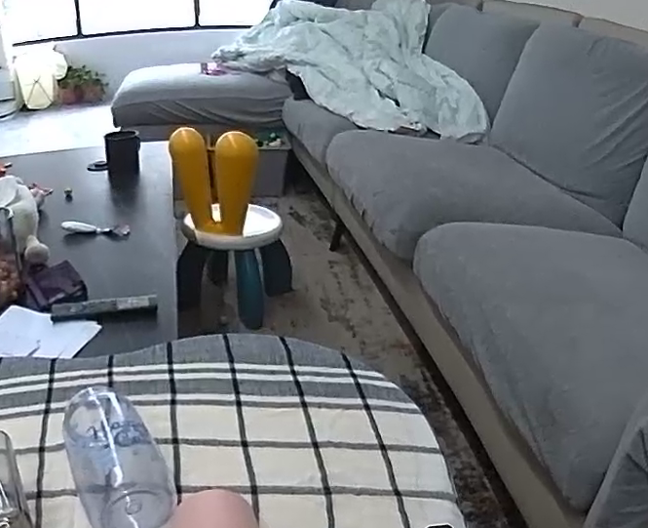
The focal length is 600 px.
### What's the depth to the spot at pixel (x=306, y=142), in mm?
Around 2127 millimeters.

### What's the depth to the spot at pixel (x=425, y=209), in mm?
Around 1349 millimeters.

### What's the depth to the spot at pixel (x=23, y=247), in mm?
Around 968 millimeters.

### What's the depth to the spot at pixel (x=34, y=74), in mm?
Around 4220 millimeters.

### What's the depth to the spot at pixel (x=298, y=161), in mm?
Around 2534 millimeters.

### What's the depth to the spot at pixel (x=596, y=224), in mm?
Around 1433 millimeters.

